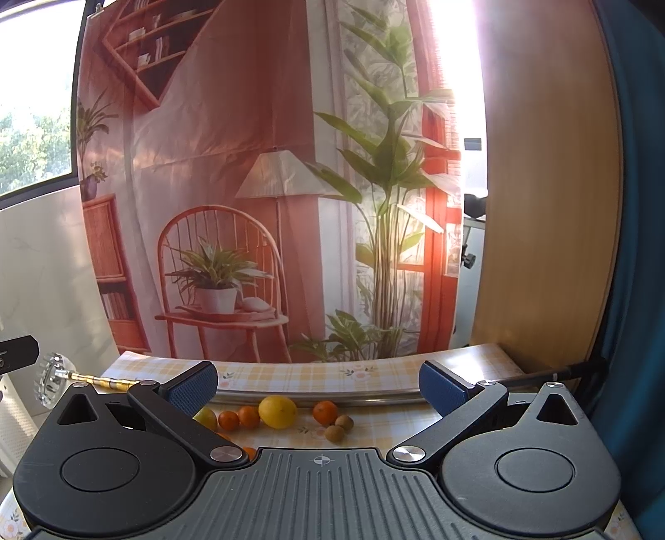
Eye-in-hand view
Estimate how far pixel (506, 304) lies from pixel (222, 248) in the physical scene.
30.0 in

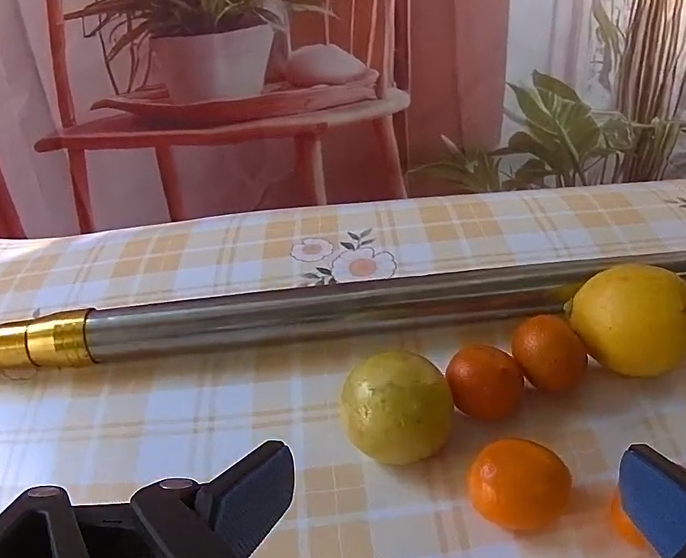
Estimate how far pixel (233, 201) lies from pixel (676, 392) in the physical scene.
23.6 in

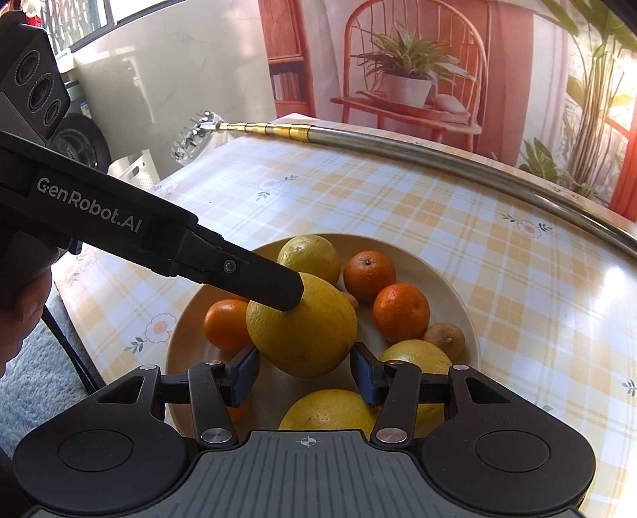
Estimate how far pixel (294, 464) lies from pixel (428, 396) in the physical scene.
2.2 in

